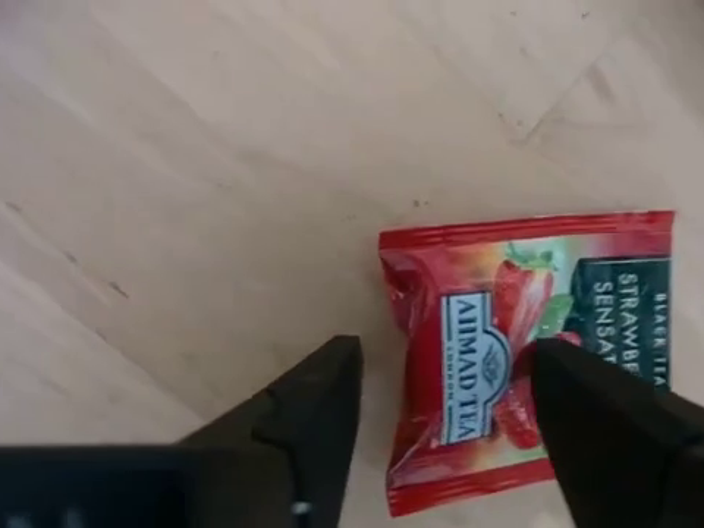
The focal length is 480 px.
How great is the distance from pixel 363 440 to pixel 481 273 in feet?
0.141

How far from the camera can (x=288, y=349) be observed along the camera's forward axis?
0.316 ft

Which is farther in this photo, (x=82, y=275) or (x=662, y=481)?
(x=82, y=275)

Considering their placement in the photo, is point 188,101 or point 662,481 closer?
point 662,481

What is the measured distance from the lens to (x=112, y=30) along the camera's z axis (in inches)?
3.45

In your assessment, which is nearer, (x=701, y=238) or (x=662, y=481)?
(x=662, y=481)

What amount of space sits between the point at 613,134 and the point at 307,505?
0.095 m

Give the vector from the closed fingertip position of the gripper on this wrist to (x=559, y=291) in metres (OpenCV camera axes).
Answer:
(0.022, -0.013, -0.012)

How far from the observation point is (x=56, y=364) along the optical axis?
3.63 inches

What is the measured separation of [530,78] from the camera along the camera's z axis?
96 mm

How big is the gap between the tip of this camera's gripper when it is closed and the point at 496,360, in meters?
0.017

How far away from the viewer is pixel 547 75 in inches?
3.79

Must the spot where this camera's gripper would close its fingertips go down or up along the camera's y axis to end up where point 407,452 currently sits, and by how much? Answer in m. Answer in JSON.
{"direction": "down", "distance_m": 0.018}

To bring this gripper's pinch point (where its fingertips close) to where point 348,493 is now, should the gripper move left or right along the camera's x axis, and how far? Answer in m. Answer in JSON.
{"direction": "left", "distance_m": 0.022}

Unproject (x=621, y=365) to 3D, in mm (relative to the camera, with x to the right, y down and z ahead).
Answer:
(59, 22, 98)

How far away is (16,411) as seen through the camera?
0.303ft

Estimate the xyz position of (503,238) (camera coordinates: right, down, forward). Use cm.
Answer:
(3.0, -0.5, 9.2)

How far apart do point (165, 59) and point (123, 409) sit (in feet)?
0.215

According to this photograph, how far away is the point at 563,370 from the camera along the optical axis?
0.083 metres

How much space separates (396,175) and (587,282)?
0.151 feet

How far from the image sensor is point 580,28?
0.096 metres

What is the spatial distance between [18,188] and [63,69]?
0.022m

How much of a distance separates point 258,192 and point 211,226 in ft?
0.036

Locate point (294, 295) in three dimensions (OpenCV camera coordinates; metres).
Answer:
(-0.011, 0.006, 0.096)

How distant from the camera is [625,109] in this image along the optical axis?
9.9 cm
